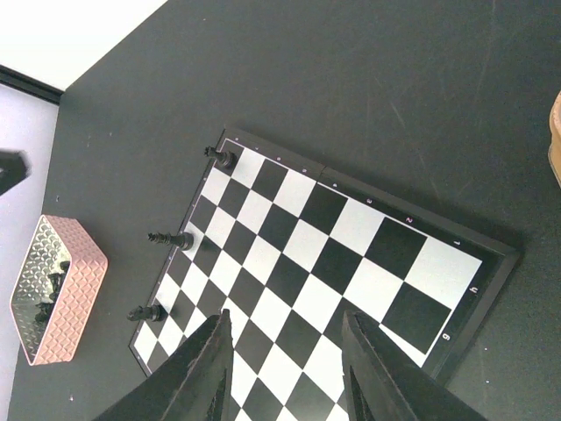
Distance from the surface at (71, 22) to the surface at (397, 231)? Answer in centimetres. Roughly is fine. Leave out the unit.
70

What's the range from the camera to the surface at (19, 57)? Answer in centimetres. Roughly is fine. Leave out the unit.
71

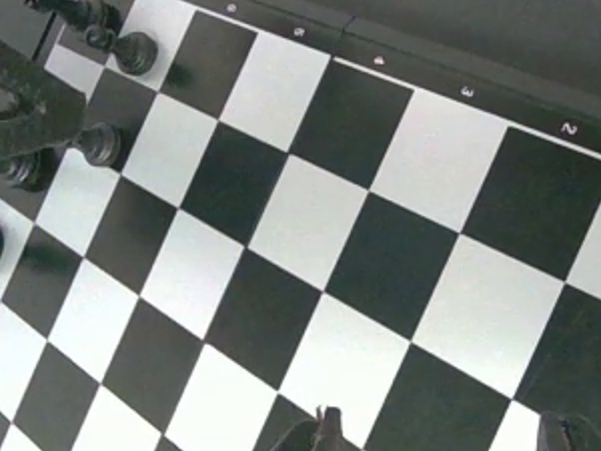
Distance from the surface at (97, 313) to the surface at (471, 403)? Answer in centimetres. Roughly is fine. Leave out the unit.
14

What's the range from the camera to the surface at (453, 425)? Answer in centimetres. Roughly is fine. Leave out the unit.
20

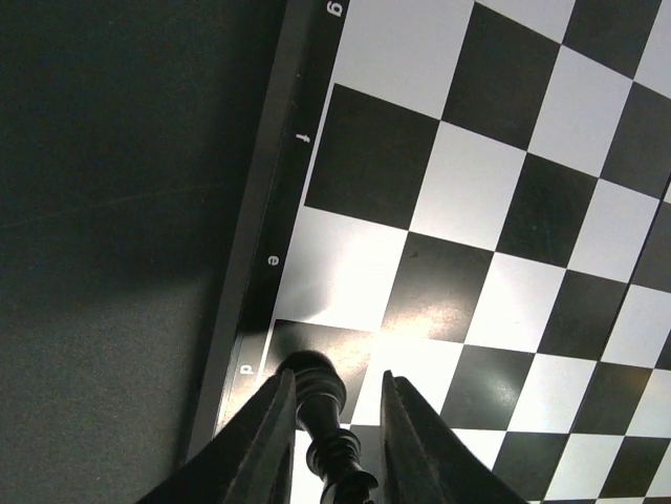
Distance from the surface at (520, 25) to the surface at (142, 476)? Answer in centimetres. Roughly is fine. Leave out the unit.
17

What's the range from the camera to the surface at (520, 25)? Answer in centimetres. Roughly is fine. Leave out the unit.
11

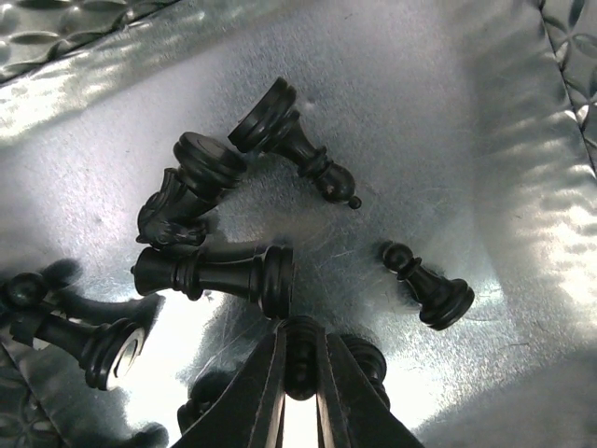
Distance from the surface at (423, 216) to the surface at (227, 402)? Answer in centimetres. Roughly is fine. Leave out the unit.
7

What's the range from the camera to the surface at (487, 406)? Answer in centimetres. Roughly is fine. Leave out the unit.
11

